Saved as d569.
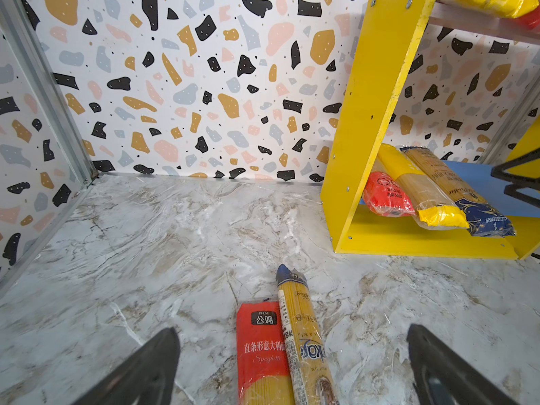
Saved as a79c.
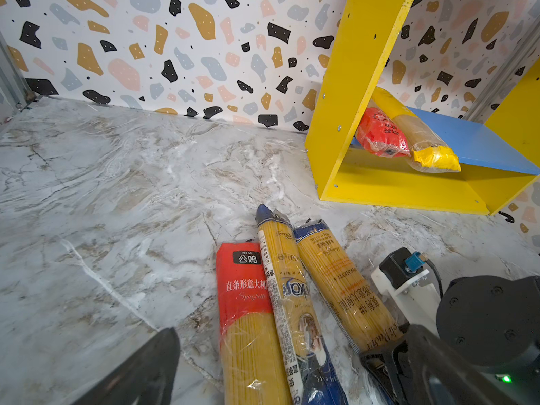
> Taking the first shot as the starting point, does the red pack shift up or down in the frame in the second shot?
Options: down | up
up
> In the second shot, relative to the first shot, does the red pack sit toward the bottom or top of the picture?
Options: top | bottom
top
